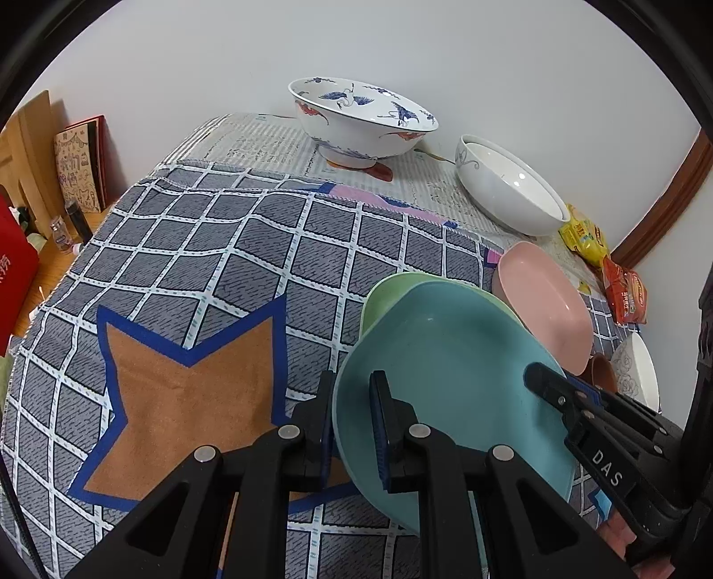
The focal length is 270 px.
the spot at pixel 418,298 distance from viewpoint (cm) ... 15.2
the blue plate @ 446,356 z-depth (cm) ... 15.8
camera-to-spot at pixel 539,466 distance (cm) ... 11.1
the spot at pixel 287,286 depth (from camera) (cm) ... 17.8
the spot at pixel 552,279 or the spot at pixel 325,230 farther away ... spot at pixel 552,279
